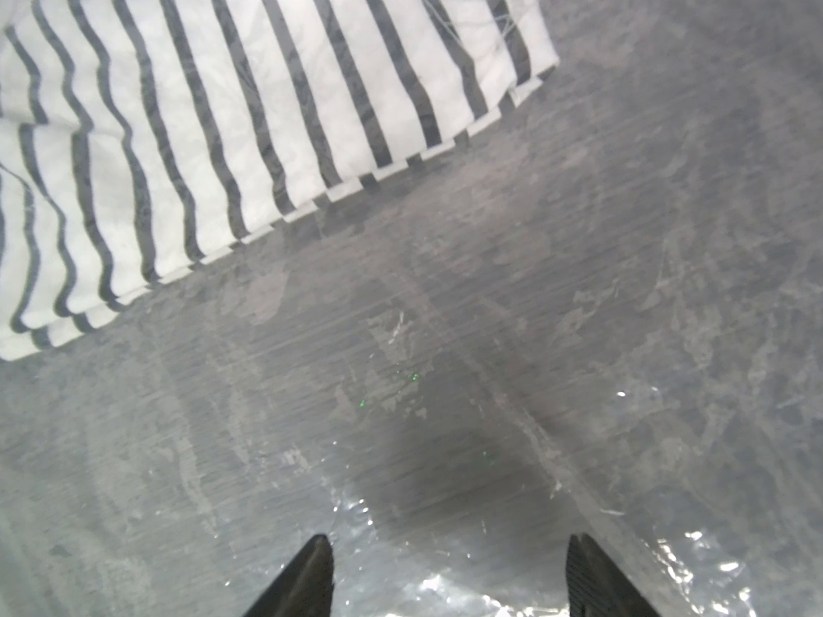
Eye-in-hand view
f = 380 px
### To get the black-and-white striped garment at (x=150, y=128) straight ahead of the gripper, up or down in its camera view?
up

### Lateral offset, tool tip to the black-and-white striped garment? [cm] Leave out the unit. Positive means right.
-12.3

### What distance along the pointing axis separates the jaws from the black-and-white striped garment? [cm] Leave out the unit.
10.2

